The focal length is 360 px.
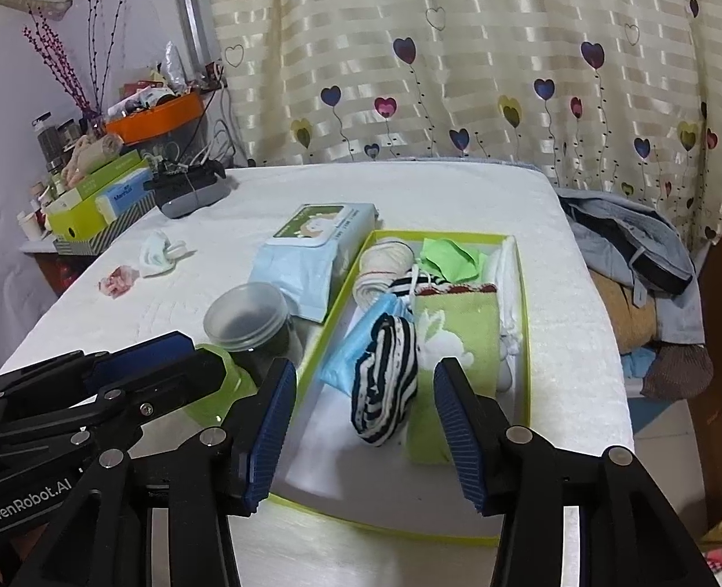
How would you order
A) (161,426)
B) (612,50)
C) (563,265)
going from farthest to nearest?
(612,50)
(563,265)
(161,426)

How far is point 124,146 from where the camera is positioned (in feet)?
2.479

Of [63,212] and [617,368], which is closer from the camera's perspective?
[617,368]

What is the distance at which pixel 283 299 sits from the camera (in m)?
0.274

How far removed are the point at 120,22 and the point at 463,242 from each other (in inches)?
47.25

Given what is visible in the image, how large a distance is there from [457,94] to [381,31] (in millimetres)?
219

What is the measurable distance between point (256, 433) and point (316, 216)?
0.296 meters

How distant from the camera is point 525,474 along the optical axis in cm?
6.3

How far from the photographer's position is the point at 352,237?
0.338 m

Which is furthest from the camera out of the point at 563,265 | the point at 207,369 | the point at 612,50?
the point at 612,50

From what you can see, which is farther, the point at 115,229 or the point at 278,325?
the point at 115,229

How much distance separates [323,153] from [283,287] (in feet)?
1.870

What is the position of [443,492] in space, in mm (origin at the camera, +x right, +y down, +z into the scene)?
(51, 124, 194)

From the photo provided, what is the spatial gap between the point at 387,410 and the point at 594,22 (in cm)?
83.3

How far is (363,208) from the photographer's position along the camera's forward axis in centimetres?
37.7

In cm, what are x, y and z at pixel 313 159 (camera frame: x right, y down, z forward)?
(-11.1, -31.2, 78.7)

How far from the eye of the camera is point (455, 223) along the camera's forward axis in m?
0.426

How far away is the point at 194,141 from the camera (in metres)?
0.889

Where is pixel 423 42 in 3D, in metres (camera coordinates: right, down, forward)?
(0.127, -0.501, 0.578)

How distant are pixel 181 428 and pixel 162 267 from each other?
10.24 inches

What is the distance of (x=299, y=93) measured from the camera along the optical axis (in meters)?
0.697

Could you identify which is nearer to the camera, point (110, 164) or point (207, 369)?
point (207, 369)

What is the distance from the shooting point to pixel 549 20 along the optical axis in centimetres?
47.1
